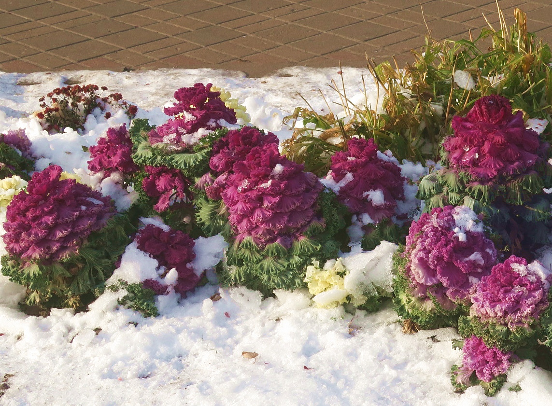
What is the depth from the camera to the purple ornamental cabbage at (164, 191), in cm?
347.9
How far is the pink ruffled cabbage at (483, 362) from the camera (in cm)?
264.3
